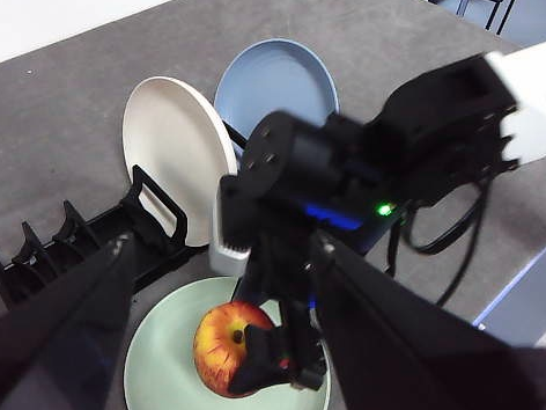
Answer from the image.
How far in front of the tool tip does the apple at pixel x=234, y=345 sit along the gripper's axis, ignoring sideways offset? 21.4 centimeters
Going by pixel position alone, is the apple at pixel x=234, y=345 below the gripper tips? yes
